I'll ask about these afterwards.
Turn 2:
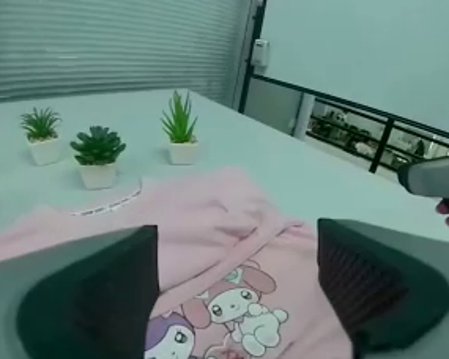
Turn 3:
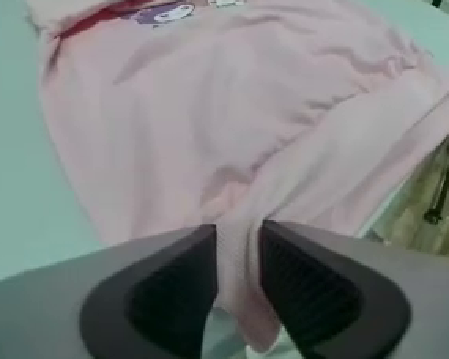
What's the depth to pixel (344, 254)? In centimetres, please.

8 cm

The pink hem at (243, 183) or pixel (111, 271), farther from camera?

The pink hem at (243, 183)

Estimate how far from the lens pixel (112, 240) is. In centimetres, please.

13 cm

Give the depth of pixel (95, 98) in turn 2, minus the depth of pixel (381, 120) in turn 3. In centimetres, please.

50 cm

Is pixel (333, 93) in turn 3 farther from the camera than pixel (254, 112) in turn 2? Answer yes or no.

No

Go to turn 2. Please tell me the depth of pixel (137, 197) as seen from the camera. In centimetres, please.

34 cm

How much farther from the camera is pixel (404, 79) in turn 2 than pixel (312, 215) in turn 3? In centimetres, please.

51 cm

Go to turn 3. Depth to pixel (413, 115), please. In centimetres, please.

15 cm

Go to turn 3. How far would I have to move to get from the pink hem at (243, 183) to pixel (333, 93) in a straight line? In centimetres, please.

9 cm

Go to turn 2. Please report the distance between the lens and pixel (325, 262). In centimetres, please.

9 cm

